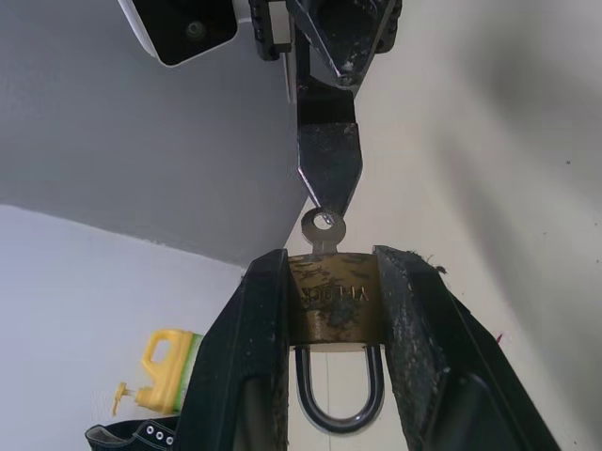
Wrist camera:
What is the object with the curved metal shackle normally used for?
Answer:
Securing things against unauthorised opening.
Can you tell if the brass padlock at (333, 301) is more than 15 cm away from the camera? Reply YES or NO.
Answer:
NO
What's the 3D distance the spot at (320, 88) to the brass padlock at (333, 301)?
Answer:
I get 8.5 cm.
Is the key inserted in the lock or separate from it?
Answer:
The key is inserted in the lock.
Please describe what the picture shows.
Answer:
A black gripper holds a brass padlock with a key in it while another black gripper reaches toward the key from above, with a yellow and green container on a pale surface at the lower left.
Is the spot at (114, 245) at less than 40 cm from the camera? Reply YES or NO.
Answer:
NO
